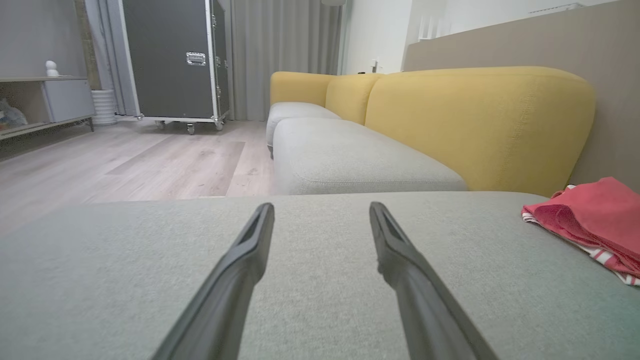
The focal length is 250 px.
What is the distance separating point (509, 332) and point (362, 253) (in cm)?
14.9

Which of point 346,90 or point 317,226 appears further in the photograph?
point 346,90

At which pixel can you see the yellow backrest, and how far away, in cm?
(475,125), 76.9 cm

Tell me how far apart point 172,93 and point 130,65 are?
376 millimetres

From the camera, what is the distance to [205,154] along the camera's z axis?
72.78 inches

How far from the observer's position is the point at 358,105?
171.5 centimetres

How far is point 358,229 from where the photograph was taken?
331mm

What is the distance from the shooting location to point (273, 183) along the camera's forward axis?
1.44 metres

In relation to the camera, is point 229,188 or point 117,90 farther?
point 117,90

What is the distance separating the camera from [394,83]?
1.30 m

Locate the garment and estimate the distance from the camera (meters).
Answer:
[590, 215], 0.324 meters

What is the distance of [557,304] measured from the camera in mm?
235

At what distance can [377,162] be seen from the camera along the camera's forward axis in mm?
727

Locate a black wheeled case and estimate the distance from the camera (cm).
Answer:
(169, 60), 208.6 cm

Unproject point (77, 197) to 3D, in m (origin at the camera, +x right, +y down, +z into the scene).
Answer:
(-1.123, 0.033, 1.087)

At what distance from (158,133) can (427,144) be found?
2.42 meters

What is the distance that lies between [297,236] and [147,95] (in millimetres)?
2565

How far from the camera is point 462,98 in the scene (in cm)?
82.4

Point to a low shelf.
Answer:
(45, 100)

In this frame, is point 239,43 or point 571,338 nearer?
point 571,338

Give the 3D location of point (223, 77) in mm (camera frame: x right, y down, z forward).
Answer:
(-1071, -1259, 2687)
